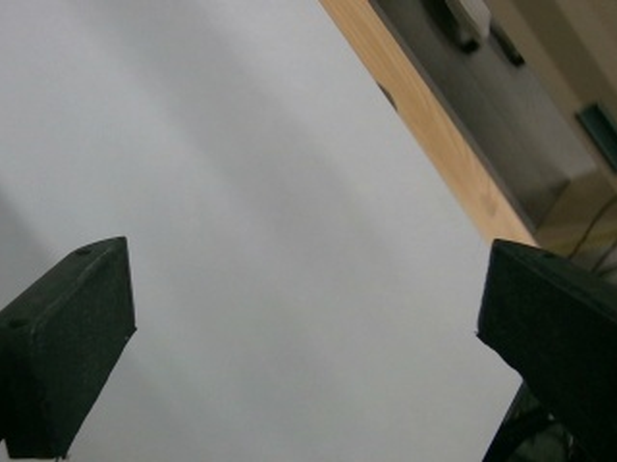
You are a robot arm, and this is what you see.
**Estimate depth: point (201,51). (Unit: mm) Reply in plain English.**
From the lens, point (201,51) is about 279 millimeters away.

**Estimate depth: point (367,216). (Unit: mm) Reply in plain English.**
From the lens, point (367,216) is about 312 millimeters away.

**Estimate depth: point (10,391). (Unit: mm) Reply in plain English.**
From the lens, point (10,391) is about 60 millimeters away.

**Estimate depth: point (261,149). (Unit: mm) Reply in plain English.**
From the lens, point (261,149) is about 280 millimeters away.

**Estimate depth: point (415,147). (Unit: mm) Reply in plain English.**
From the lens, point (415,147) is about 367 millimeters away.

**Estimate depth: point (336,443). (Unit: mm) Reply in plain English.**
From the lens, point (336,443) is about 243 millimeters away.

